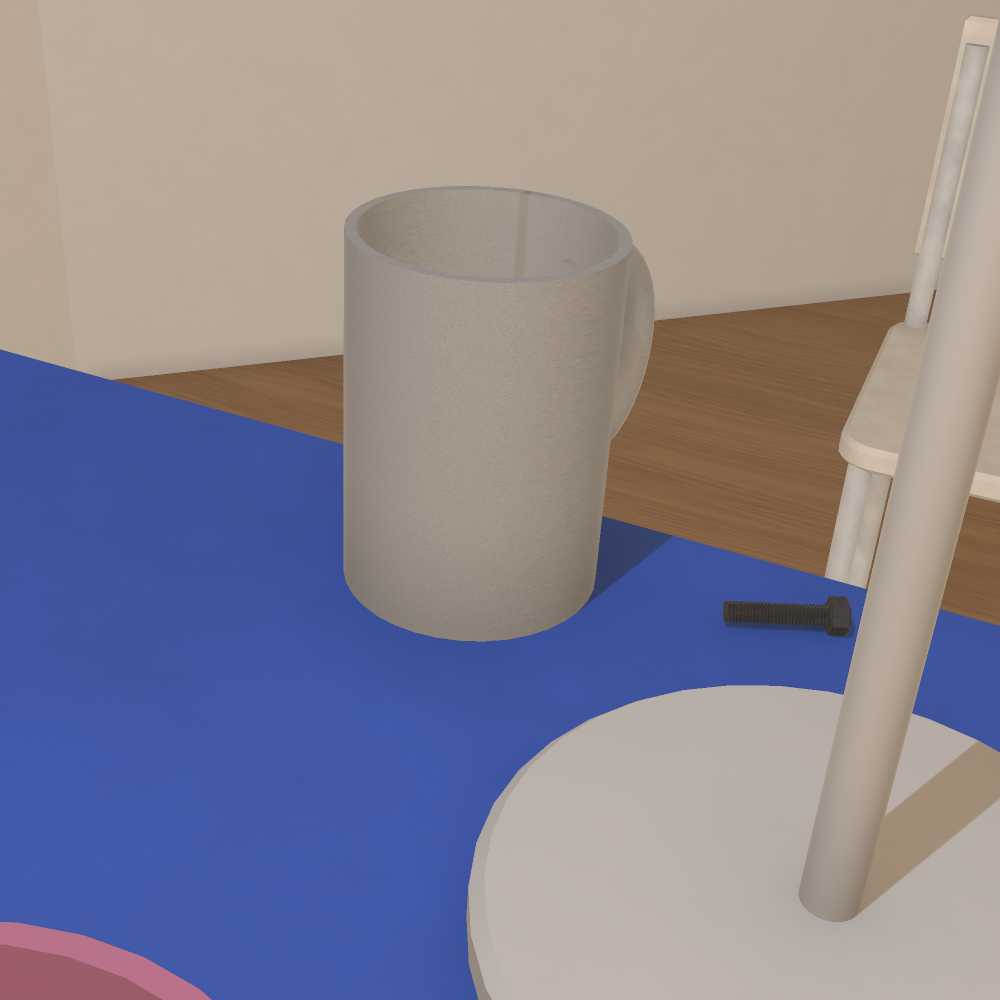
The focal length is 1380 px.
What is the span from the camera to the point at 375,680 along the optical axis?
13.66 inches

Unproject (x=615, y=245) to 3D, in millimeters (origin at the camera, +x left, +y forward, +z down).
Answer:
(-30, 352, -65)

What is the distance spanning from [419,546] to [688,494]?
2007mm

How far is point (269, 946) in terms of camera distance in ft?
0.89

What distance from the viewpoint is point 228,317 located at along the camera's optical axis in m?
2.61

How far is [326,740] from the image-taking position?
32.6 cm

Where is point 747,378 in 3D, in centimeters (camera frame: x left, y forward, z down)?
(-49.6, 275.7, -24.3)

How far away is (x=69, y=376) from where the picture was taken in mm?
488

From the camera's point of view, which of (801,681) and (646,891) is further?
(801,681)

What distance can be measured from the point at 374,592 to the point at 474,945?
0.13 meters

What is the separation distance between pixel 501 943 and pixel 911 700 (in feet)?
0.29

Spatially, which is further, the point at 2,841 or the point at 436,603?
the point at 436,603

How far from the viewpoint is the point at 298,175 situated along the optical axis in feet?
8.30

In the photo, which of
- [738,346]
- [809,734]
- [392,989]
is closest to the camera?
[392,989]

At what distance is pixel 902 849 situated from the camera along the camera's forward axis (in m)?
0.28

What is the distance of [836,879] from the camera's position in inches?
10.30

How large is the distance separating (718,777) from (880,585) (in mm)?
85
